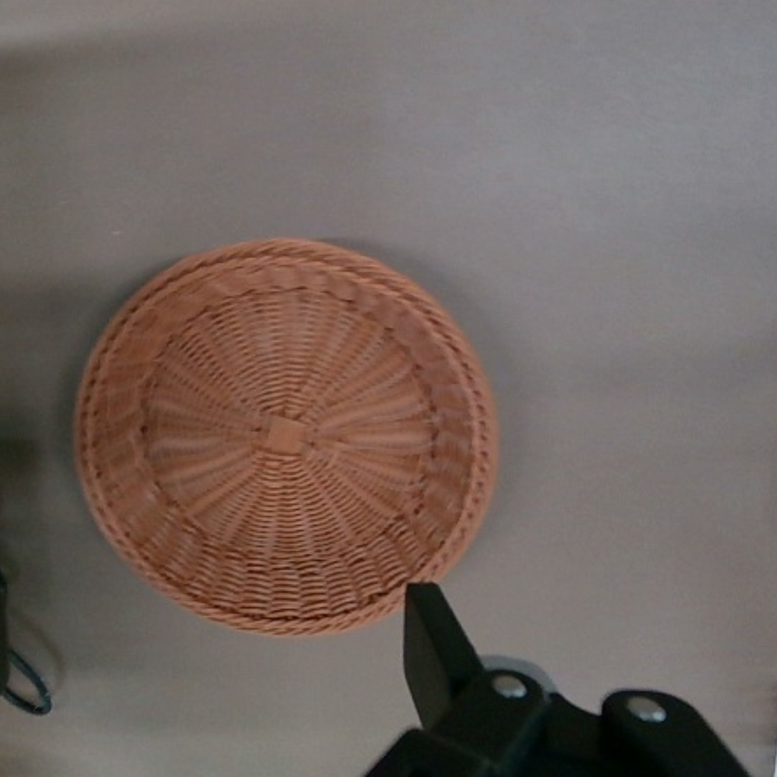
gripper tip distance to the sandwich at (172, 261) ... Not visible
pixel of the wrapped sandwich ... No wrapped sandwich in view
empty basket pixel ... (288, 434)
